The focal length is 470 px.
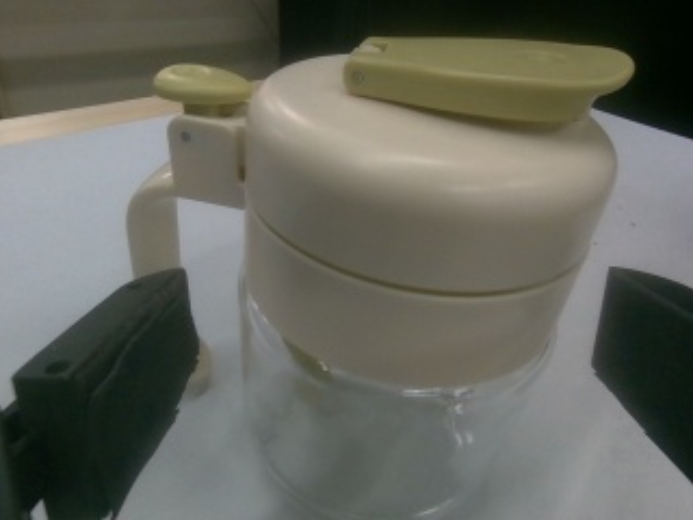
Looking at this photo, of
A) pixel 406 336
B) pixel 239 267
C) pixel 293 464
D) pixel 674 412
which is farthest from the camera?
pixel 239 267

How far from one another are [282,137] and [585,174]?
0.055m

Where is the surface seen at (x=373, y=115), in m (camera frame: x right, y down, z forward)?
(0.005, -0.027, 0.089)

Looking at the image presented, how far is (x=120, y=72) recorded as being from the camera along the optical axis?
4.481ft

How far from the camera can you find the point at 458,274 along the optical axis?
0.273 ft

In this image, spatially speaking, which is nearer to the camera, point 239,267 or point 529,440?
point 529,440

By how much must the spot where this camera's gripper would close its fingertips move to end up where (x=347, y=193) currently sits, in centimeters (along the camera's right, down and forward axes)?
(-0.9, -1.9, -3.4)

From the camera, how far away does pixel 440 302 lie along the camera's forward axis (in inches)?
3.39

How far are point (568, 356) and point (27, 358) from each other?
221 mm

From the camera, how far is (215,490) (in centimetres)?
14.5

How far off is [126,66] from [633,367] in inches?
62.12

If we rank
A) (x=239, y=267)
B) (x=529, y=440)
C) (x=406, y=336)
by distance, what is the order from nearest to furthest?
(x=406, y=336), (x=529, y=440), (x=239, y=267)

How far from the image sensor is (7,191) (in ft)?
0.851

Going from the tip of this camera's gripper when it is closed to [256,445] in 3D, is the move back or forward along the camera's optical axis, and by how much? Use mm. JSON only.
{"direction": "forward", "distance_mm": 45}

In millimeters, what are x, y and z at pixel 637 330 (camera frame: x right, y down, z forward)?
(48, 12, 77)

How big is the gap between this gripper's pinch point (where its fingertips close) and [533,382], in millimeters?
110

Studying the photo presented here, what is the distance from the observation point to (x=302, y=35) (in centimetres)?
147.1

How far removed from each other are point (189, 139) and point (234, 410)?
10.2 centimetres

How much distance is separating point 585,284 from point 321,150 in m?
0.220

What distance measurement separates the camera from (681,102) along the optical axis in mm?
767

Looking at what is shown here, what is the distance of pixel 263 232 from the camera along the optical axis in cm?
9.6

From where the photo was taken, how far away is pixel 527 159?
8.2 centimetres

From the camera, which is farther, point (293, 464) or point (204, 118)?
point (293, 464)

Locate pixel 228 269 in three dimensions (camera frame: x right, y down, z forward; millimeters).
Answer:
(-57, 5, 229)

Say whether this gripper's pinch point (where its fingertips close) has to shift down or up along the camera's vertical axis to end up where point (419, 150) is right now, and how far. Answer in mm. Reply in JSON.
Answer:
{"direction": "up", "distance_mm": 26}

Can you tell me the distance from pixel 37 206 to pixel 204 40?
56.44 inches
